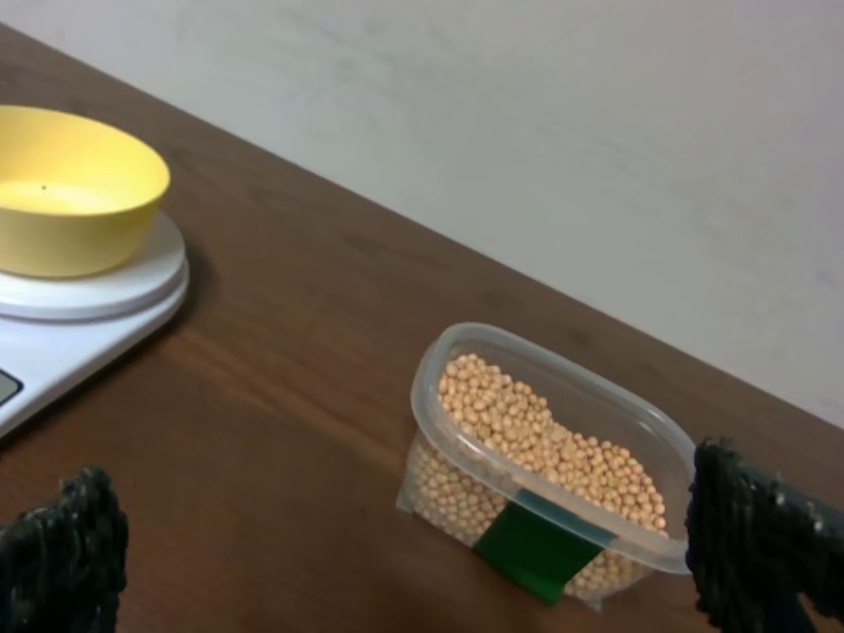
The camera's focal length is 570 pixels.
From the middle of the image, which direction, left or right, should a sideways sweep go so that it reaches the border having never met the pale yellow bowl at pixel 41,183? Right
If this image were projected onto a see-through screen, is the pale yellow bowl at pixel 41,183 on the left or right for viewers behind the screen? Right
